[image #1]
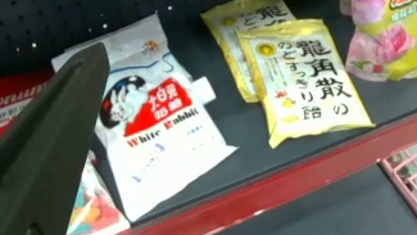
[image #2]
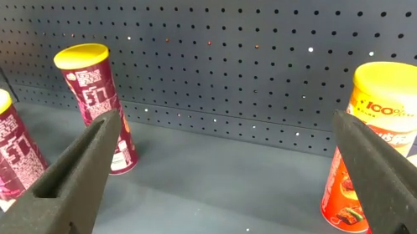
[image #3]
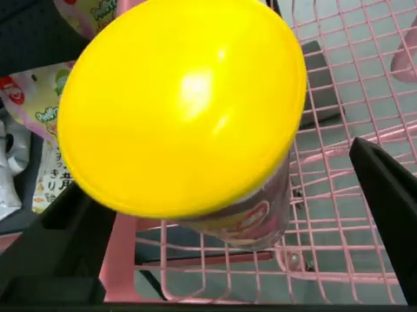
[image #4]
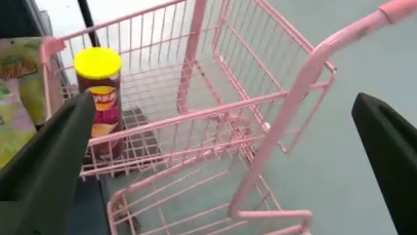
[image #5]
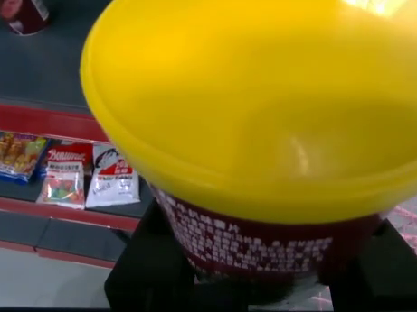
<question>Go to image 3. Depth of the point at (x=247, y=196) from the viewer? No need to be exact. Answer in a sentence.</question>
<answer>Looking through the camera, the point at (x=247, y=196) is about 69 mm away.</answer>
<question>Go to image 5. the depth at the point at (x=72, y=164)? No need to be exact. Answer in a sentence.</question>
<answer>The z-distance from the camera to the point at (x=72, y=164) is 784 mm.</answer>
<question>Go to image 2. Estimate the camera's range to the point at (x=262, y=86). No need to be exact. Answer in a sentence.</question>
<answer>The camera sees the point at (x=262, y=86) at a depth of 435 mm.</answer>
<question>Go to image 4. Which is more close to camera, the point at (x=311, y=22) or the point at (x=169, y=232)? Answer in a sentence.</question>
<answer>Measured from the camera, the closer of the point at (x=311, y=22) and the point at (x=169, y=232) is the point at (x=169, y=232).</answer>
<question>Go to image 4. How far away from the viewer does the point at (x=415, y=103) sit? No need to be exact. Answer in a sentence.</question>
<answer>Looking through the camera, the point at (x=415, y=103) is about 1615 mm away.</answer>
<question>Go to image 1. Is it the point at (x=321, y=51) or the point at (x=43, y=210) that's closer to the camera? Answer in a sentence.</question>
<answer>In the depth comparison of the point at (x=321, y=51) and the point at (x=43, y=210), the closer one is the point at (x=43, y=210).</answer>
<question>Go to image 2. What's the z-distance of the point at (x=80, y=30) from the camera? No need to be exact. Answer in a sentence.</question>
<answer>The point at (x=80, y=30) has a depth from the camera of 506 mm.</answer>
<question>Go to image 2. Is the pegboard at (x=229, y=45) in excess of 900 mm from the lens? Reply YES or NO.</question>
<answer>NO</answer>
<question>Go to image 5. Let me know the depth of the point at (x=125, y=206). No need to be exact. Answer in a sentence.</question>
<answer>The point at (x=125, y=206) has a depth from the camera of 759 mm.</answer>
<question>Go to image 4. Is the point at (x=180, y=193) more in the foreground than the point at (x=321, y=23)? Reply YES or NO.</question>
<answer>YES</answer>
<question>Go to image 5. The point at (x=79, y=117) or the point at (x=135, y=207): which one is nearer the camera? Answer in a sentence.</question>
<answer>Comparing how far the point at (x=79, y=117) and the point at (x=135, y=207) are from the camera, the nearer is the point at (x=79, y=117).</answer>
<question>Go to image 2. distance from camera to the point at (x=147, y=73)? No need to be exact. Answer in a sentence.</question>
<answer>Seen from the camera, the point at (x=147, y=73) lies at a depth of 502 mm.</answer>
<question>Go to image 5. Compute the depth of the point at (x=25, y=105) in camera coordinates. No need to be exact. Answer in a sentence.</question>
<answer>The point at (x=25, y=105) sits 399 mm from the camera.</answer>
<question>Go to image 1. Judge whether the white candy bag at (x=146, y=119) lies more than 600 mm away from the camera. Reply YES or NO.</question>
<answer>NO</answer>
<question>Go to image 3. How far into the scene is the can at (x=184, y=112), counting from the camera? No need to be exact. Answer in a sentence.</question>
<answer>Seen from the camera, the can at (x=184, y=112) lies at a depth of 70 mm.</answer>
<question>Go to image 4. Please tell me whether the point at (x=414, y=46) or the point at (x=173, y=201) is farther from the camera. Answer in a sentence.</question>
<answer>Between the point at (x=414, y=46) and the point at (x=173, y=201), the more distant from the lens is the point at (x=414, y=46).</answer>
